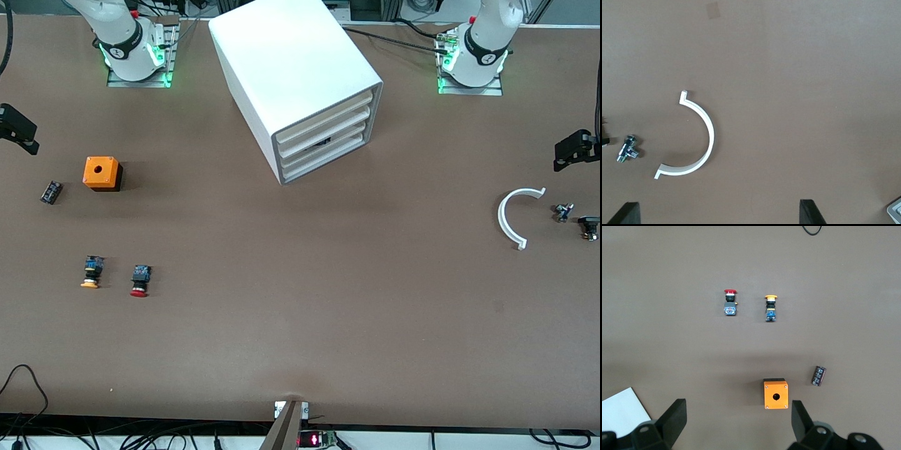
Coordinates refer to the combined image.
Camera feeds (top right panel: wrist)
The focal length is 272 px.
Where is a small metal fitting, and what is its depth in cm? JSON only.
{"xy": [629, 150], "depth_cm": 55.8}
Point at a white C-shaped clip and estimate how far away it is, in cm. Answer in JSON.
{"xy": [711, 136], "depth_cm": 55.2}
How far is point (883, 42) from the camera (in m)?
0.535
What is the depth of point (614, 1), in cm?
52.0
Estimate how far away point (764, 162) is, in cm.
57.8
